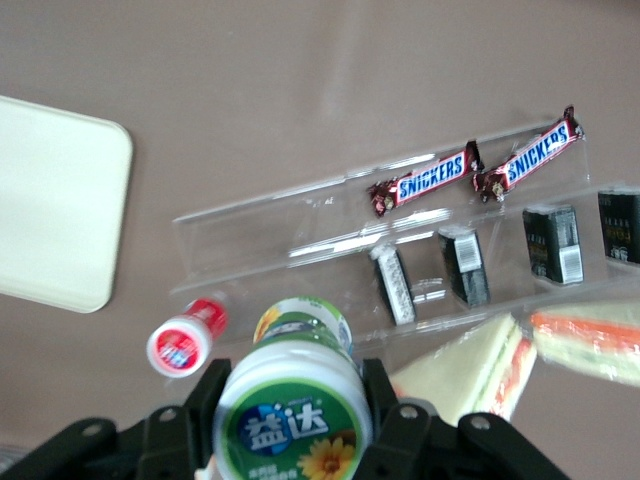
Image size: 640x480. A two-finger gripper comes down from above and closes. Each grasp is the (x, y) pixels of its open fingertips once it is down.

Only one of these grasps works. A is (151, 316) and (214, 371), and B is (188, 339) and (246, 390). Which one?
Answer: A

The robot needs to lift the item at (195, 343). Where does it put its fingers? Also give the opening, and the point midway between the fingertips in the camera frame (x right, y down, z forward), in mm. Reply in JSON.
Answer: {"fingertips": [[162, 312], [214, 364]], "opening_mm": 76, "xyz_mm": [-141, 102, 397]}

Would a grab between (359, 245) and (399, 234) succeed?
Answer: No

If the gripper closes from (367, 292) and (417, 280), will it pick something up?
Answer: Yes

